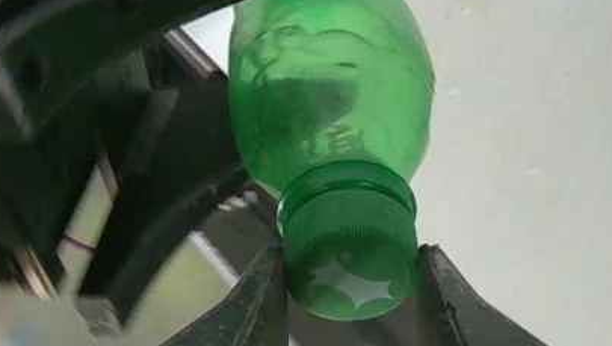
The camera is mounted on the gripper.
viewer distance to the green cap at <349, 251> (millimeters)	131
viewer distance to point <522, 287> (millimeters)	385
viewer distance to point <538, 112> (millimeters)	363
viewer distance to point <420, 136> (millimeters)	167
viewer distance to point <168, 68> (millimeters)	530
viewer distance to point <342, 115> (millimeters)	154
